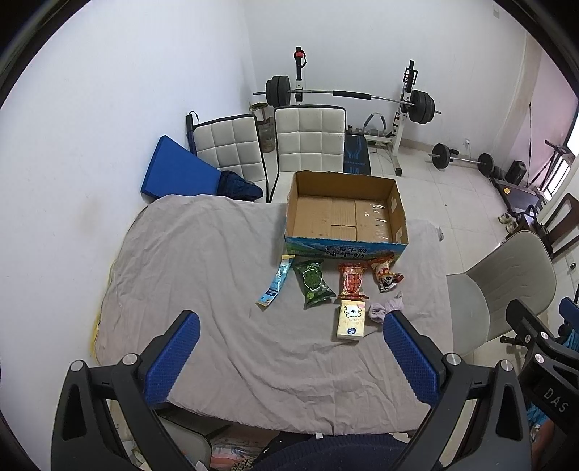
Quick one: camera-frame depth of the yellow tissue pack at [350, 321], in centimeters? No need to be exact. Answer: 48 centimeters.
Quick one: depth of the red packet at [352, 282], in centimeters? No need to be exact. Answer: 56 centimeters.
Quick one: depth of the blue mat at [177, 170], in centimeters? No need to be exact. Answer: 88 centimeters.
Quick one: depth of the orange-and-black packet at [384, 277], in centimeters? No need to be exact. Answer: 55 centimeters.
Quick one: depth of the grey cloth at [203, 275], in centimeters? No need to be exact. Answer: 61 centimeters.
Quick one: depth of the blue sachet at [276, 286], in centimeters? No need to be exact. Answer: 57 centimeters.
